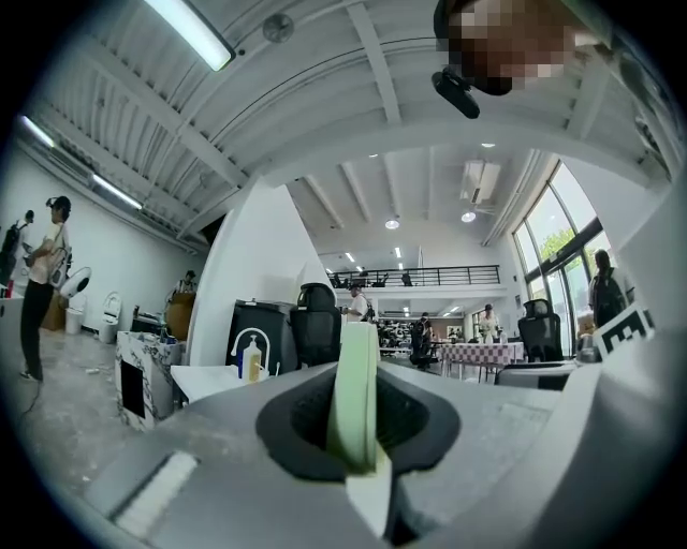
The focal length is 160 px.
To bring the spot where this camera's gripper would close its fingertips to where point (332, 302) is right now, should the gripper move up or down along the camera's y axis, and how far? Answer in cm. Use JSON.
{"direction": "down", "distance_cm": 8.5}

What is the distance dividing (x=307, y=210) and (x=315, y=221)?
2.452 ft

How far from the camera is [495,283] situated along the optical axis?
4792 mm

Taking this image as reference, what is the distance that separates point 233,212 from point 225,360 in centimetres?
139.6

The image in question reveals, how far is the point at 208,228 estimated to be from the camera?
2441mm

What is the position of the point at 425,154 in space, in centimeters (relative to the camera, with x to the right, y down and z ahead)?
(225.6, -362.5, 375.8)

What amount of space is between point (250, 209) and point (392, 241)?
250.31 inches

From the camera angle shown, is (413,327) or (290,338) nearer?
(290,338)

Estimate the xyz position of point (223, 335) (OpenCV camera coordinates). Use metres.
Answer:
(-1.026, 0.465, 1.105)

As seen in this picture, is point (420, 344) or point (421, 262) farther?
point (421, 262)

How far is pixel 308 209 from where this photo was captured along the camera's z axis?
6.537m

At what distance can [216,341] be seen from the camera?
103.6cm

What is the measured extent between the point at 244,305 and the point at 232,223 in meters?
0.775

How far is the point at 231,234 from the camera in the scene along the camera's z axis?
1215mm

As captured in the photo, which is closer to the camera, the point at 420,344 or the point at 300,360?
the point at 300,360

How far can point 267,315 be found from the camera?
1.197 metres

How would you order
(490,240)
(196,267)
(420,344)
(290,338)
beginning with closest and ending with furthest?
(290,338) → (420,344) → (196,267) → (490,240)

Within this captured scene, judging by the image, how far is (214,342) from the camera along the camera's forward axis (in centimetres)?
101.7

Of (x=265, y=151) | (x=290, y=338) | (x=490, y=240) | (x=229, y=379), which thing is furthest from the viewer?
(x=490, y=240)

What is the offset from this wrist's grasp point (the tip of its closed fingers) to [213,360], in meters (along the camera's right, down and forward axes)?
(-1.069, 0.592, 0.862)

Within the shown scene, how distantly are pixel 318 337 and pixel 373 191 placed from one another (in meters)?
6.185

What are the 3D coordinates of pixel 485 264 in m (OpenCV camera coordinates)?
(5.459, -0.587, 5.272)

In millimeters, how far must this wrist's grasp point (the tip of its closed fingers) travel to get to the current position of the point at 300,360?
1035

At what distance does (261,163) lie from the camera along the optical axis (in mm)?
1531

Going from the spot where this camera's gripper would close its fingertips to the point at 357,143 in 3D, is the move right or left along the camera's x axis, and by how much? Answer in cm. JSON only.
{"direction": "right", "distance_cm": 7.3}

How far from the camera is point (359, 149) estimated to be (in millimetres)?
1146

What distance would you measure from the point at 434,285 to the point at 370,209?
4.094 m
